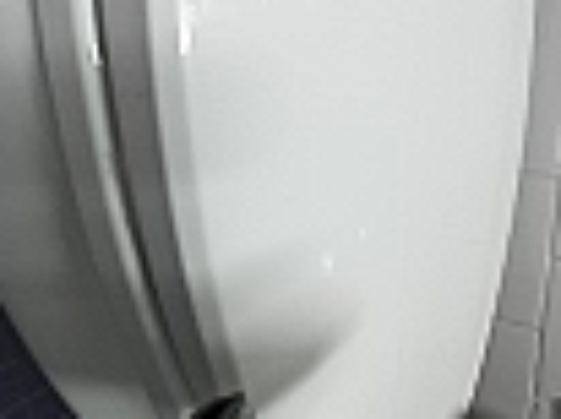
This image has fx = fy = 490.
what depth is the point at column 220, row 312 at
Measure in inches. 5.4 inches
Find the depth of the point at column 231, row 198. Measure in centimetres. 13.5 centimetres
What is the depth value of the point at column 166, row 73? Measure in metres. 0.115 metres
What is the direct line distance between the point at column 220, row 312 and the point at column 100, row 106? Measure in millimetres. 63 millimetres
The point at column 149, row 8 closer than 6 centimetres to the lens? nope
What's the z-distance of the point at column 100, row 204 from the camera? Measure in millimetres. 130 millimetres
